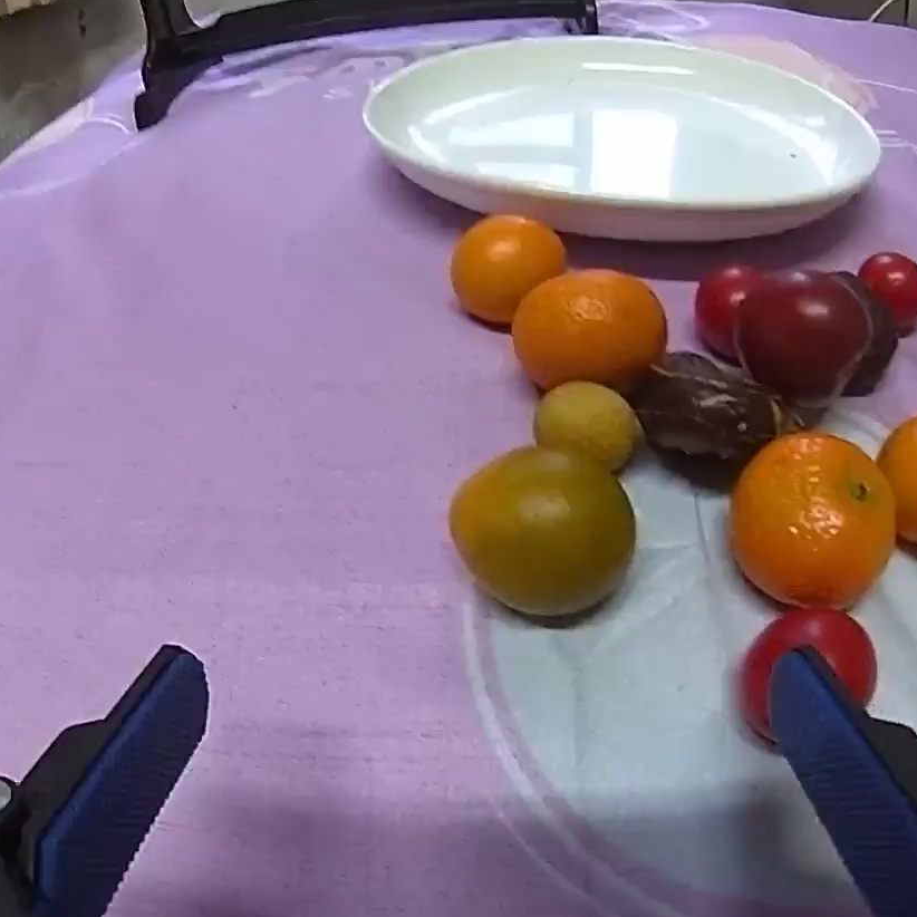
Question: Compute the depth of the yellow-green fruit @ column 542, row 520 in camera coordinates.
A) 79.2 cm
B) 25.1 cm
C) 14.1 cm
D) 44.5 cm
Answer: C) 14.1 cm

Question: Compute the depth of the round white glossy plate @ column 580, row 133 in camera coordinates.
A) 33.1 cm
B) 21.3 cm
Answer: A) 33.1 cm

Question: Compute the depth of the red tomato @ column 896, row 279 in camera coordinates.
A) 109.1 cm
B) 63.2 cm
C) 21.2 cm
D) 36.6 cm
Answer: C) 21.2 cm

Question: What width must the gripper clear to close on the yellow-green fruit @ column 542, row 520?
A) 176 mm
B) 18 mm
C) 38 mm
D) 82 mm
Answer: C) 38 mm

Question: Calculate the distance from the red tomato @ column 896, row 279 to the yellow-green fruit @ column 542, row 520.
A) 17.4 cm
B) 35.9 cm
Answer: A) 17.4 cm

